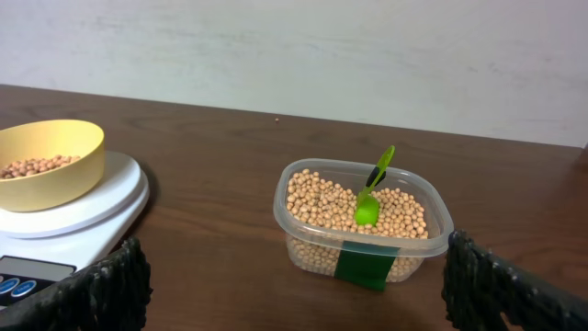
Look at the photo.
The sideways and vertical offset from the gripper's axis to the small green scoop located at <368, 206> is 7.5 cm to the right and 9.0 cm down.
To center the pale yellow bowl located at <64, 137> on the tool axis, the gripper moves 26.3 cm to the left and 4.3 cm down.
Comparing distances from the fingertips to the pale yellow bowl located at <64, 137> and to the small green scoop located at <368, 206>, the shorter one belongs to the small green scoop.
